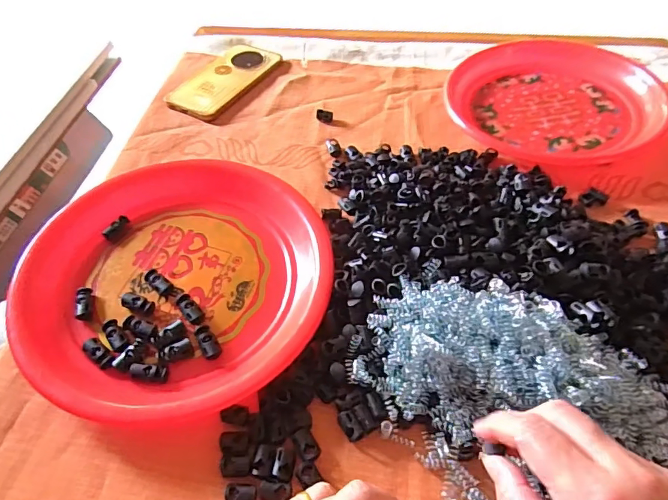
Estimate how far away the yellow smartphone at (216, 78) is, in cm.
59.0
